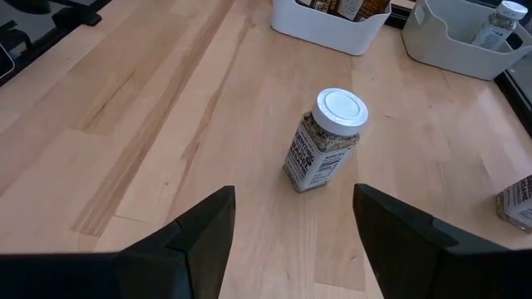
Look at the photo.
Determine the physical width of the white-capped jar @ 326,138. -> Approximately 2.2 in.
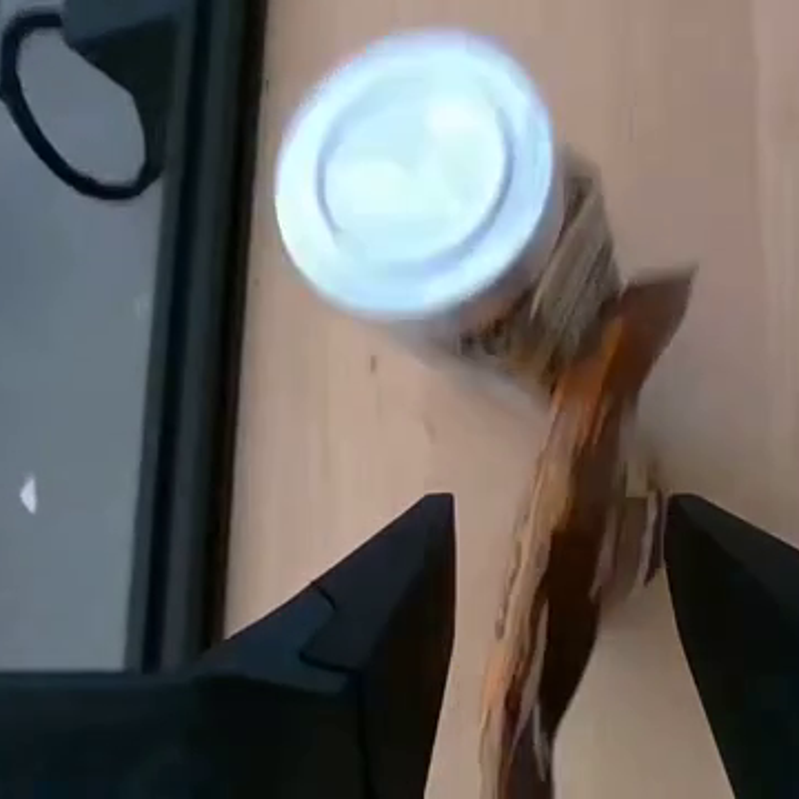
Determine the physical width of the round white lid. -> Approximately 1.7 in.
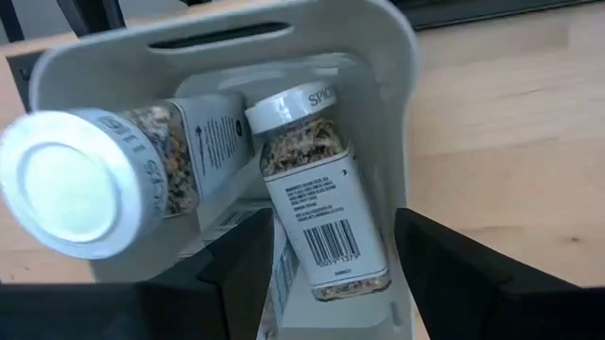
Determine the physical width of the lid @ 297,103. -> Approximately 0.5 in.
